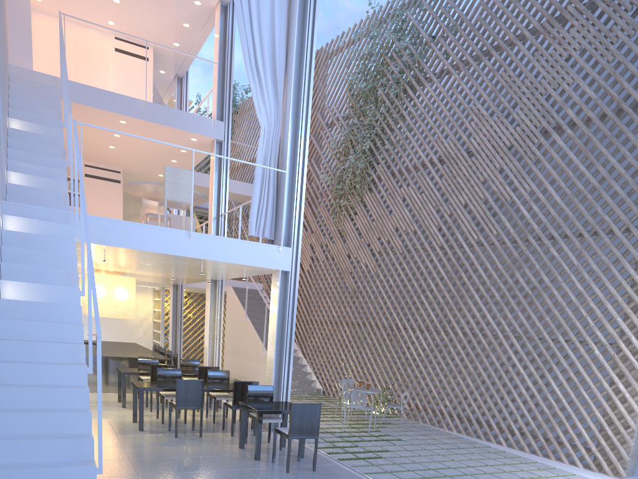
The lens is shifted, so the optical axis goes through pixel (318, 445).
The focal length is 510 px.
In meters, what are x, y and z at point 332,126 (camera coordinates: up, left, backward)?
(3.84, -0.16, -6.17)

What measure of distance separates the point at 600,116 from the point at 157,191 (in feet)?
10.6

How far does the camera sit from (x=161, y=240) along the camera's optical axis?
11.0 ft

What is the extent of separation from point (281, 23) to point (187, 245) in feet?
5.40

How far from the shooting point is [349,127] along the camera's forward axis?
19.4 ft

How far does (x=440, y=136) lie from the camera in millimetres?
4730

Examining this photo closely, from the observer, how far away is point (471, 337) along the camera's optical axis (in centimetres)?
458

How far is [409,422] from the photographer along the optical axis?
5.07 metres

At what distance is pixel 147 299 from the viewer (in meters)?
8.65

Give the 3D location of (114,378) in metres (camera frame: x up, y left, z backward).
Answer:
(0.69, 2.08, -5.23)

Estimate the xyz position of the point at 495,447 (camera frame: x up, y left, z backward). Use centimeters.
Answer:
(-1, -148, -430)

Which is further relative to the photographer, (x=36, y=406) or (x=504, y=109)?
(x=504, y=109)

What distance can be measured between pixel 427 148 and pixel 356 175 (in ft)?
3.60

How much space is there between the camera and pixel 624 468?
364cm

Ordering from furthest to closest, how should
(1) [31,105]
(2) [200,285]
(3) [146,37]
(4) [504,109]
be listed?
(2) [200,285], (3) [146,37], (4) [504,109], (1) [31,105]

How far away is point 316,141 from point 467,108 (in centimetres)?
254

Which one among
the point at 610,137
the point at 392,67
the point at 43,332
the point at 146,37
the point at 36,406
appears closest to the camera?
the point at 36,406

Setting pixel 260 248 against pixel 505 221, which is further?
pixel 505 221

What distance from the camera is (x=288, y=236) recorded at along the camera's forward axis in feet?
12.5

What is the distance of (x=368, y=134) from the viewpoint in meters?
5.38

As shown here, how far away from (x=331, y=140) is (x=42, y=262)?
4.47m

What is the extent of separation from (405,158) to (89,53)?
3626mm

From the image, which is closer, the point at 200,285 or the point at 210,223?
the point at 210,223
